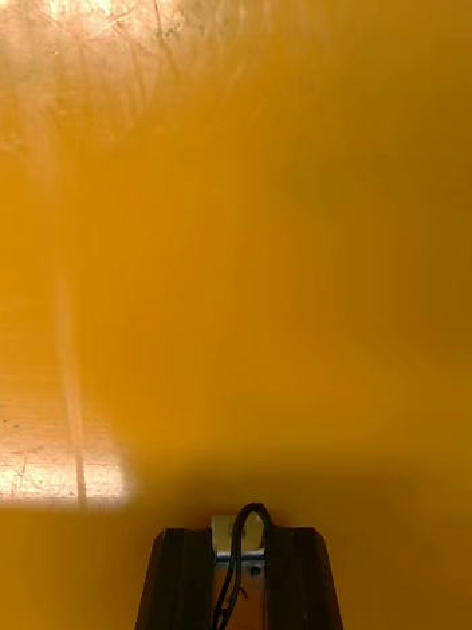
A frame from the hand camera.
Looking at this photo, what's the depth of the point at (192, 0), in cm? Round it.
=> 7 centimeters
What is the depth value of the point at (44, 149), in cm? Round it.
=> 7 centimeters
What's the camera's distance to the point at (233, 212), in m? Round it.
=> 0.08 meters
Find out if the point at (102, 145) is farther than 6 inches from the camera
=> no
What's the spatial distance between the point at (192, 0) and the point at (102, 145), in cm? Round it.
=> 2 centimeters
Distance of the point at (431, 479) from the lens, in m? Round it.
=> 0.10 meters
